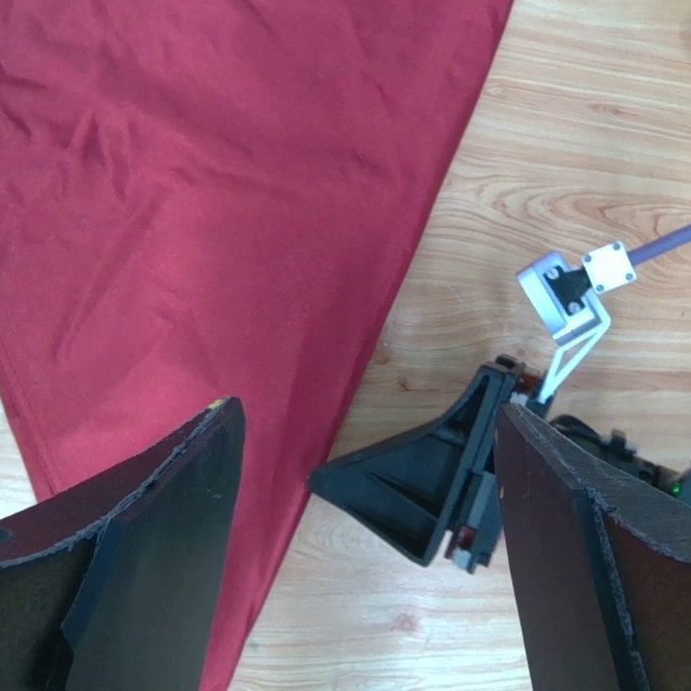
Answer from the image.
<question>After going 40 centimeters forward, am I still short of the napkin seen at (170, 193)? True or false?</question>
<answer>False</answer>
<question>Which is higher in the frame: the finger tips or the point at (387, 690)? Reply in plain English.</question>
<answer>In the frame, the finger tips appear higher than the point at (387, 690).</answer>
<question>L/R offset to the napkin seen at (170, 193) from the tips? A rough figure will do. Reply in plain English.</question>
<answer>The sideways correction needed to align the end effector with the napkin seen at (170, 193) is 4 inches to the left.</answer>
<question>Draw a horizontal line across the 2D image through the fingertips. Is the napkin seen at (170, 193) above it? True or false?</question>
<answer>True.</answer>
